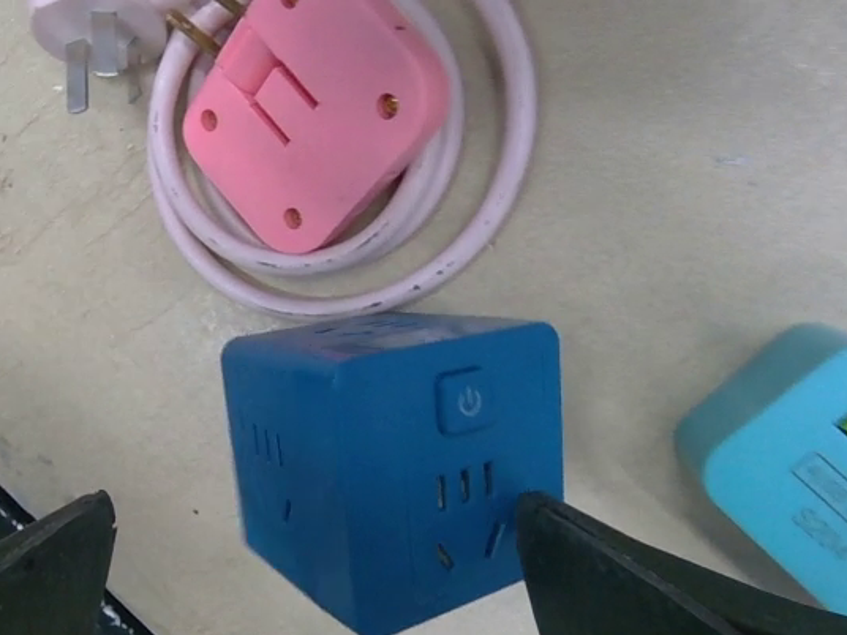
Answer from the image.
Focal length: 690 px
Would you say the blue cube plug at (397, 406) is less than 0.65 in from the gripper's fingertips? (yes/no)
no
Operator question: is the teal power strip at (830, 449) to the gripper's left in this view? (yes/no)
no
